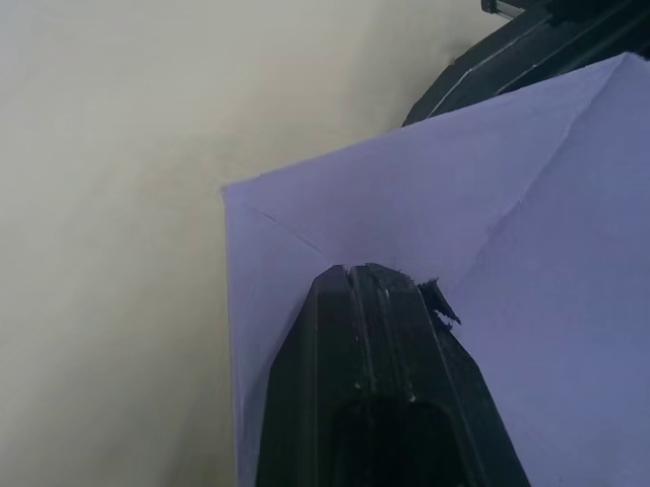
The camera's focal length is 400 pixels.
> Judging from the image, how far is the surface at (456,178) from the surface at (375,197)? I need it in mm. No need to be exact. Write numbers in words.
twenty millimetres
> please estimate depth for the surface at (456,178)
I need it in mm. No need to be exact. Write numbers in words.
ninety-seven millimetres
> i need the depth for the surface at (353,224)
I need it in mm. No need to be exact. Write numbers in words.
ninety-eight millimetres
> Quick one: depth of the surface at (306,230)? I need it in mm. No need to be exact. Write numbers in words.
ninety-nine millimetres
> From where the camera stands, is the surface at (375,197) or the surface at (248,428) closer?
the surface at (248,428)
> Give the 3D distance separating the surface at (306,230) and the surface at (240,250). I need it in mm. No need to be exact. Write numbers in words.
seventeen millimetres
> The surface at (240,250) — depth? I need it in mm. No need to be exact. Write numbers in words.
ninety-seven millimetres
